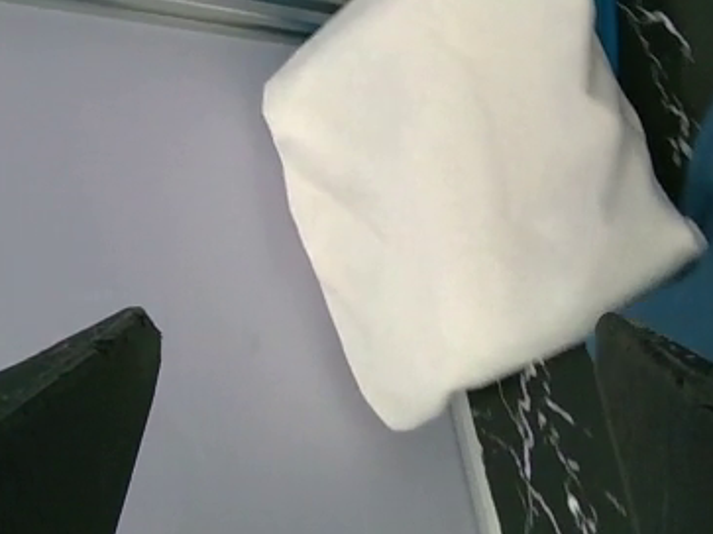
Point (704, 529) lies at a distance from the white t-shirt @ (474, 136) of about 10.2 inches.
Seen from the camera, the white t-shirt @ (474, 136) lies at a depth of 13.4 inches.
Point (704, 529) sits 3.9 inches from the camera.
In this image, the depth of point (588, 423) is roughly 14.0 inches.
